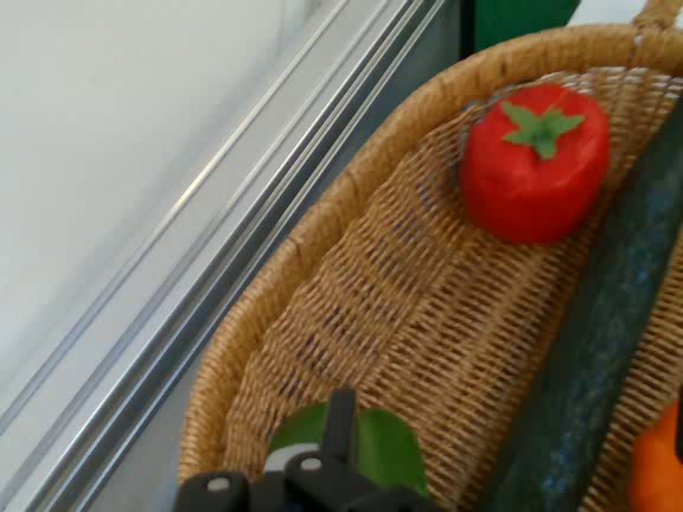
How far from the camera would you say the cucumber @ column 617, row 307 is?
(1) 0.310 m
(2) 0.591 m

(1)

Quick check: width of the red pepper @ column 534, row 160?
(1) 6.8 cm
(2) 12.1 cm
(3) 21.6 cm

(1)

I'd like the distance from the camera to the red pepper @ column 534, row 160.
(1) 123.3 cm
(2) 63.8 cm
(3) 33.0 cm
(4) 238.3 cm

(3)

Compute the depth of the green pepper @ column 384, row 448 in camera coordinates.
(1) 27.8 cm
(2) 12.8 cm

(1)

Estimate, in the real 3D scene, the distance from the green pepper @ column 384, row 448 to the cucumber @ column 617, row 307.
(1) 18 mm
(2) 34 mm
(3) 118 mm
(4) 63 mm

(3)

